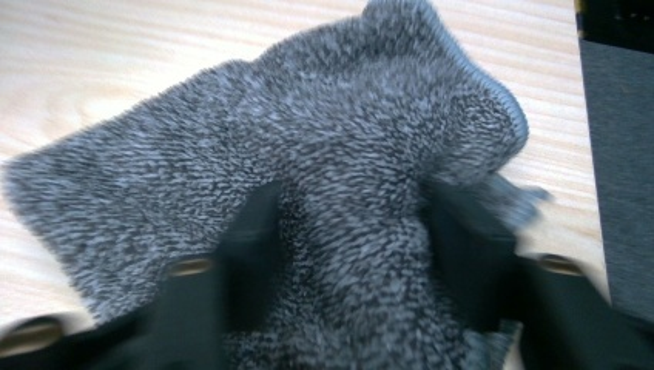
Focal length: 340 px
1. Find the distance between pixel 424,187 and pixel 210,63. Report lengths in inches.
4.5
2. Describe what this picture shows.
A crumpled, fuzzy grey cloth lies on a pale wood-grain surface, with blurry dark gripper parts in the foreground.
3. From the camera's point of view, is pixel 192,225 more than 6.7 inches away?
nope
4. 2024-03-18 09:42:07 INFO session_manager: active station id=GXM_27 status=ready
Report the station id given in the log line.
The station id is GXM_27.
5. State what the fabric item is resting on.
The fuzzy cloth is lying on a light wood-grain surface.
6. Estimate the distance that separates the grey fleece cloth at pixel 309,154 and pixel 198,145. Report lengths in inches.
1.3
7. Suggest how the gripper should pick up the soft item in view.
Pinch a raised fold gently and lift.
